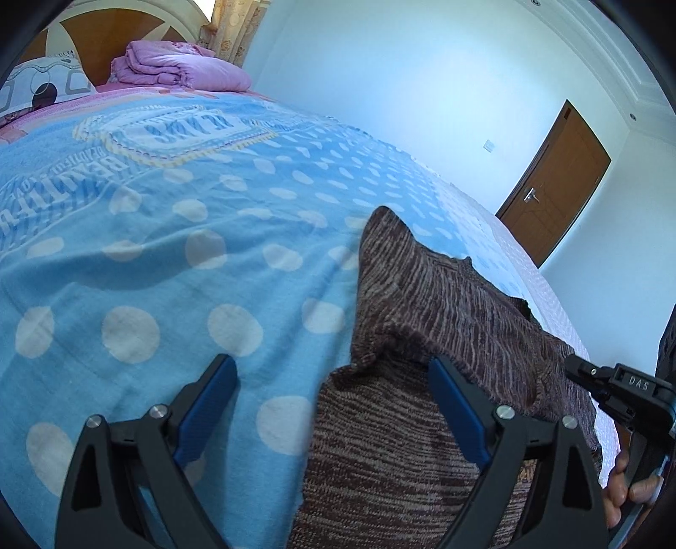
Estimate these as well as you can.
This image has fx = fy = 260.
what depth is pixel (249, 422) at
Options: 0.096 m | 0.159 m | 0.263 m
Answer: 0.096 m
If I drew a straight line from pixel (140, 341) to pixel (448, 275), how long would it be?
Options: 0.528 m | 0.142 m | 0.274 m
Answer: 0.274 m
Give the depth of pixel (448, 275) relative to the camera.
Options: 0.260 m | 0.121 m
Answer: 0.260 m
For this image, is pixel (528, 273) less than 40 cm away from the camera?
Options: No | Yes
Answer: No
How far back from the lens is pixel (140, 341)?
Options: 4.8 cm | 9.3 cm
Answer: 9.3 cm
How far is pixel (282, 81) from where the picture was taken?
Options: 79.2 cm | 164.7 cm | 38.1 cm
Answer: 164.7 cm
